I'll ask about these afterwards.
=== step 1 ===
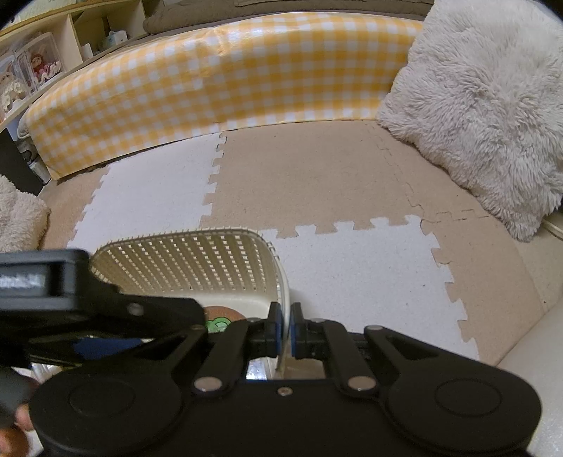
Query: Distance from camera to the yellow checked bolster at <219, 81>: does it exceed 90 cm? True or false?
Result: false
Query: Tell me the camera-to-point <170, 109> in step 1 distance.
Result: 43.1 cm
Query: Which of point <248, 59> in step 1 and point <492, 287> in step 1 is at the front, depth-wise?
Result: point <492, 287> in step 1
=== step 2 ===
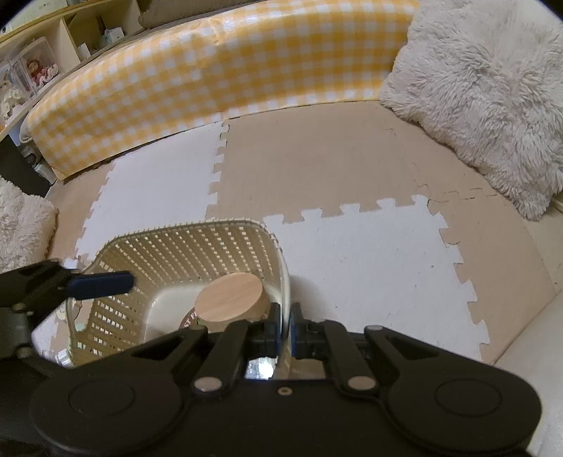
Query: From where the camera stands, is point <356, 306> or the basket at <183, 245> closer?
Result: the basket at <183, 245>
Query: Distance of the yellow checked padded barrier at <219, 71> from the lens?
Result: 38.1 cm
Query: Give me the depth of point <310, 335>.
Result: 9.2 cm
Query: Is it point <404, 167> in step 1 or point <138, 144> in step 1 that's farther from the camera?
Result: point <138, 144> in step 1
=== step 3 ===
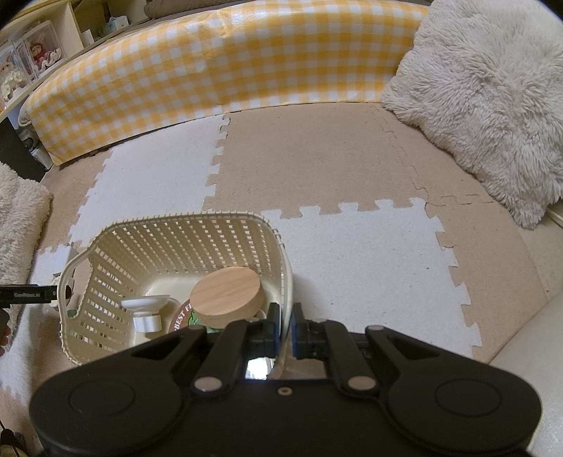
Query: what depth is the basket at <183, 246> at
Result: 22.5 cm
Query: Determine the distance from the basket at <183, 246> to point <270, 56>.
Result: 36.9 cm
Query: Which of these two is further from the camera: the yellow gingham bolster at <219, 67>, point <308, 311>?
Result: the yellow gingham bolster at <219, 67>
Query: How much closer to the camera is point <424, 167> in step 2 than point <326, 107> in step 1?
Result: 14.2 cm
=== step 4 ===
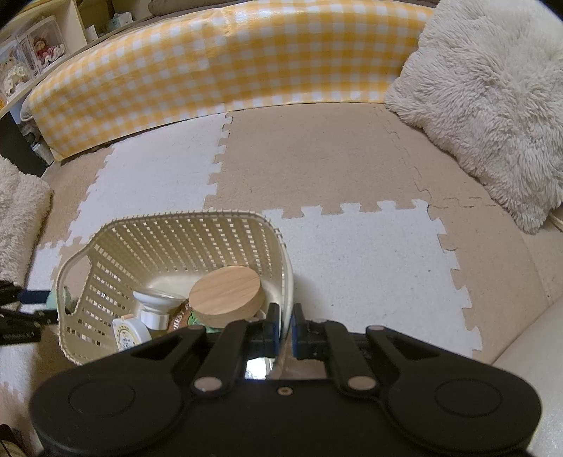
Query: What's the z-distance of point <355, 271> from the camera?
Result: 26.5 cm
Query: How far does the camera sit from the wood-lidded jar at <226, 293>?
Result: 21.9 cm
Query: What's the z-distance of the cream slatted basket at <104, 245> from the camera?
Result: 21.3 cm
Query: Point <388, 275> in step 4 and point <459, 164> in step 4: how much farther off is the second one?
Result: 7.6 cm
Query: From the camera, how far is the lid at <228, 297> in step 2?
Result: 21.7 cm
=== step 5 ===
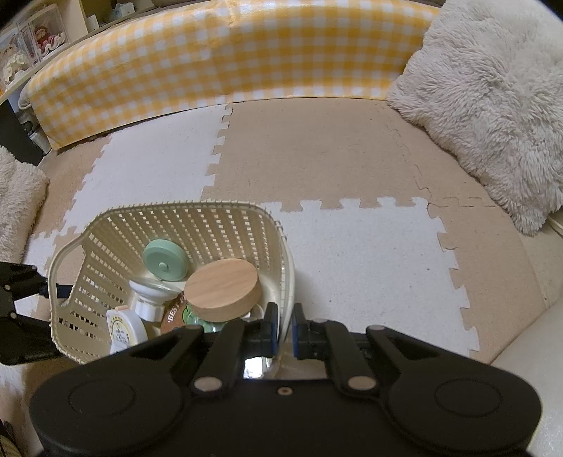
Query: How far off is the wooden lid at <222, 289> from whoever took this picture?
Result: 21.2 cm
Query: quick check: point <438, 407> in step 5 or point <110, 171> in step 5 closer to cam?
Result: point <438, 407> in step 5
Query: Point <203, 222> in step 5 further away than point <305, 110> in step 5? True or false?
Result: false
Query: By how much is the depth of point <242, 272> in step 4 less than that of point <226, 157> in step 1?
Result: 20.6 cm
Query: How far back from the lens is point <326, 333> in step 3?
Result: 8.6 cm
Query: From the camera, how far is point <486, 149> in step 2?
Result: 26.8 cm
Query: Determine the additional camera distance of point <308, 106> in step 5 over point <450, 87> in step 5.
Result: 15.5 cm
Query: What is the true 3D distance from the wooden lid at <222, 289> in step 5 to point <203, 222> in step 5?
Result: 5.8 cm
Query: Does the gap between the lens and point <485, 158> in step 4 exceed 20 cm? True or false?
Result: true
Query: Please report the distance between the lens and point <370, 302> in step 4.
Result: 24.5 cm
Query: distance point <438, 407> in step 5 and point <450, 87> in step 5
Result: 41.9 cm
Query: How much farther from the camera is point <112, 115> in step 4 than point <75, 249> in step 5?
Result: 13.3 cm
